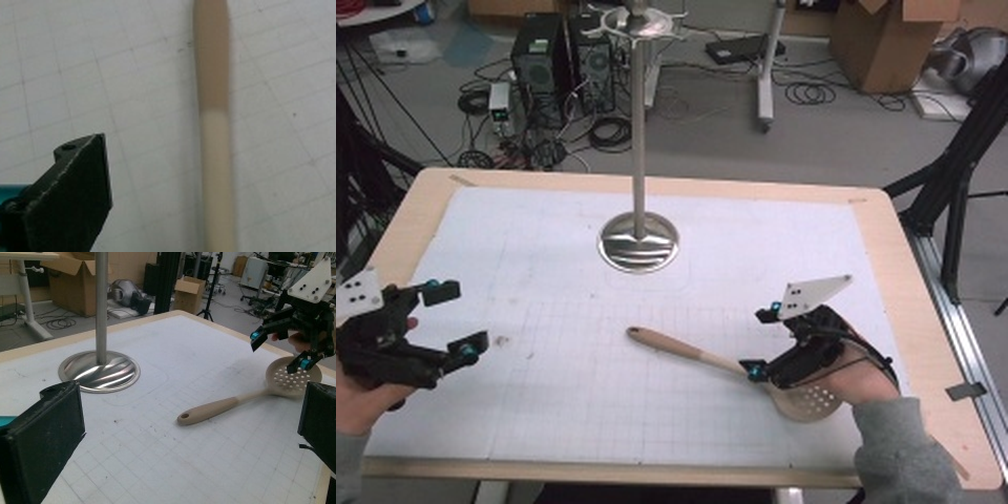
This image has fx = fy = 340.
From the viewpoint of this photo, point (x=327, y=92) is 197 mm away.
Point (x=240, y=92) lies at roughly 205 mm from the camera.
A string stretched from the handle near (x=214, y=92) to point (x=209, y=58) would measure 24 mm.
Measured in 3D, the distance from point (x=183, y=216) to point (x=130, y=93) is 85 mm.
